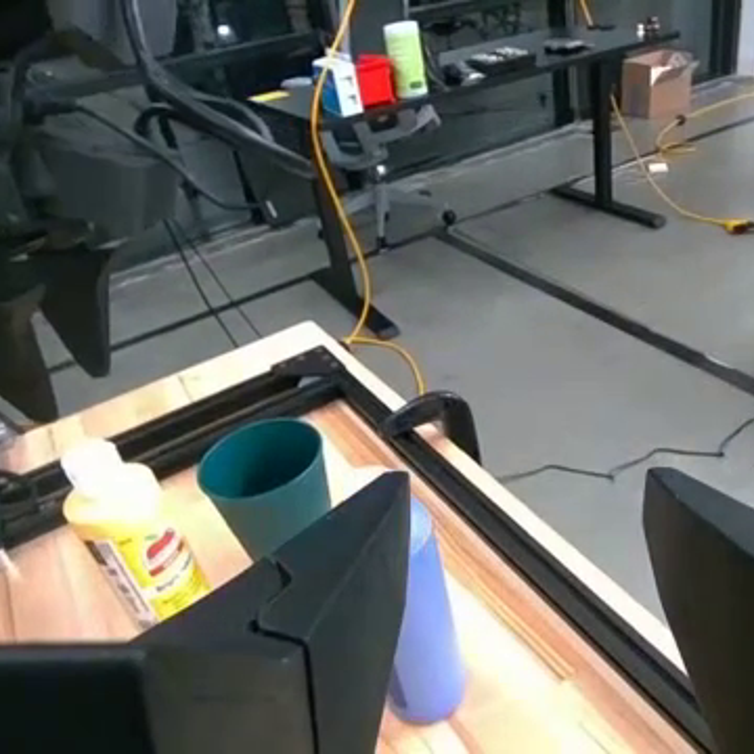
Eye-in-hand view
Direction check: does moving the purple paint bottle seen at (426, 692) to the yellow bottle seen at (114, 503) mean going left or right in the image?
Left.
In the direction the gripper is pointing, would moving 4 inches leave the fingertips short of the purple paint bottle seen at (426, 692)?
Yes.
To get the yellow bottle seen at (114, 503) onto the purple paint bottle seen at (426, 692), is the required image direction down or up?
Down.
